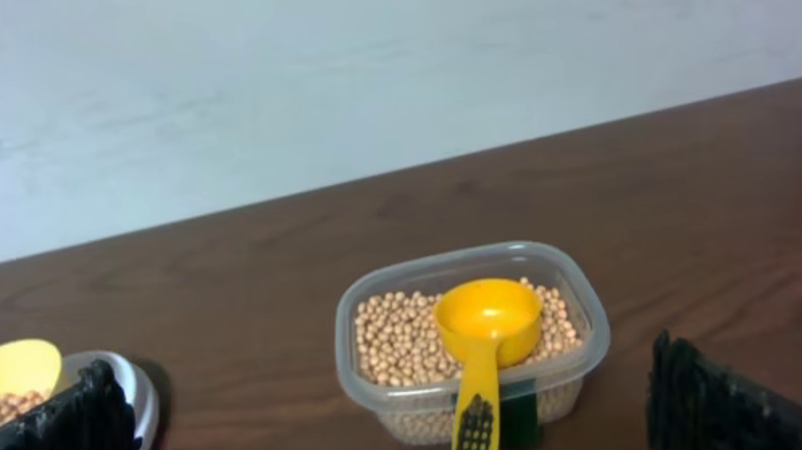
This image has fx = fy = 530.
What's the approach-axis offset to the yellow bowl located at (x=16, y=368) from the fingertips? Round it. 22 cm
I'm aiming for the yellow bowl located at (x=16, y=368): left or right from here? left
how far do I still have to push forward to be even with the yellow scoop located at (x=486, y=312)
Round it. 22 cm
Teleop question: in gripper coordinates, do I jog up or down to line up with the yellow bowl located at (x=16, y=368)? down
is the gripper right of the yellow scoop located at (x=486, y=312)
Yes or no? no
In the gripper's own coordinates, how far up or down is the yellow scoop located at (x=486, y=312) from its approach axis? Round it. 13 cm down
